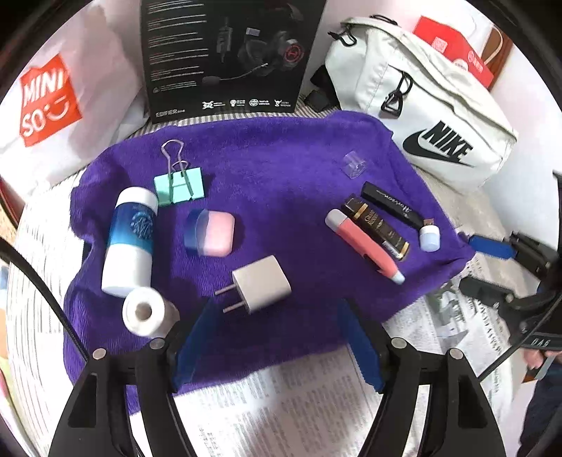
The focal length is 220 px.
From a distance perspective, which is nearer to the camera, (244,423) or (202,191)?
(244,423)

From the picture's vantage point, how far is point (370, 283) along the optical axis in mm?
167

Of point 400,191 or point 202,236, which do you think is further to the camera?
point 400,191

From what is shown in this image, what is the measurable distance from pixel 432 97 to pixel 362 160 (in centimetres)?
16.2

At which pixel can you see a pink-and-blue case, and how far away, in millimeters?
(211, 232), 144 millimeters

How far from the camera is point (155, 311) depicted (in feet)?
0.337

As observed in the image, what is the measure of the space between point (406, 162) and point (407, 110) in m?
0.078

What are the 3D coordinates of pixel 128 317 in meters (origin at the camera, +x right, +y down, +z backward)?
(-0.085, 0.042, -0.096)

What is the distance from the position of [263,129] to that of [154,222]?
5.59 inches

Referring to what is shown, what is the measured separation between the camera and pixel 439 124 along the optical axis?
20.0 centimetres

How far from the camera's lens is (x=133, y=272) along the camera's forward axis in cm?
10.9

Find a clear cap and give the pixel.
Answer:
[353, 163]

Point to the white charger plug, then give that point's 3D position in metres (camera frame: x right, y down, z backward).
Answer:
(262, 290), at (-0.009, 0.027, -0.125)

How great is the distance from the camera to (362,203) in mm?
191

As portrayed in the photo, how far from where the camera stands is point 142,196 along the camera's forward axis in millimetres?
132

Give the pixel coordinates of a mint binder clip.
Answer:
(179, 186)

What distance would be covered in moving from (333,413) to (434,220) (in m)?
0.212

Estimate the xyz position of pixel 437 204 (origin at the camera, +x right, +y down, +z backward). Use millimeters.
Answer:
(179, -45, -189)

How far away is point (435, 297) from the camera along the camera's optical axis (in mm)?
174

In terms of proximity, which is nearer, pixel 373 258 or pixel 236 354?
pixel 236 354

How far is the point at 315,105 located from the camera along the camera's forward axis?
29.8 centimetres

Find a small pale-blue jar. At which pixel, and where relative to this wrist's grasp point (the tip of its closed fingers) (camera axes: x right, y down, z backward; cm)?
(430, 237), offset (15.8, -4.2, -5.1)

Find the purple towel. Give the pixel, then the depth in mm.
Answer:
(281, 155), 218 mm
